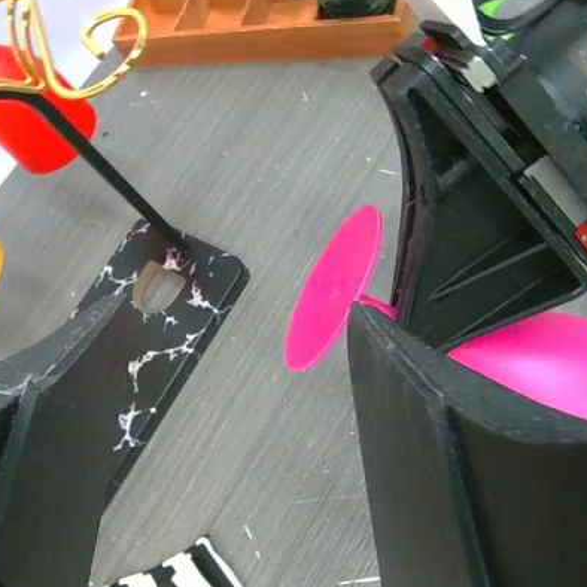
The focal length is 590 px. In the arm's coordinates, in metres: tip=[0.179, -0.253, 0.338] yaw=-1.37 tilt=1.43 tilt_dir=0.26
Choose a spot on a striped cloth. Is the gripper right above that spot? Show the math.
Striped cloth: pixel (194, 572)
Where the gripper would land: (406, 487)
Error right in the picture: about -0.153 m
Error up in the picture: about -0.054 m
Picture right, in the arm's axes = (cos(yaw), sin(yaw)) = (cos(-1.37), sin(-1.37)) = (0.199, -0.980)
Picture up, in the arm's axes = (-sin(yaw), cos(yaw)) = (0.980, 0.199)
Move = error right * picture right + error up * picture up = -0.153 * (0.199, -0.980) + (-0.054) * (0.980, 0.199) = (-0.083, 0.139) m
New position = tip + move = (0.179, -0.253) + (-0.083, 0.139) = (0.096, -0.114) m
Length of the move = sqrt((-0.083)^2 + 0.139^2) = 0.162 m
Lined up (within 0.02 m)? 0.162 >= 0.02, so no
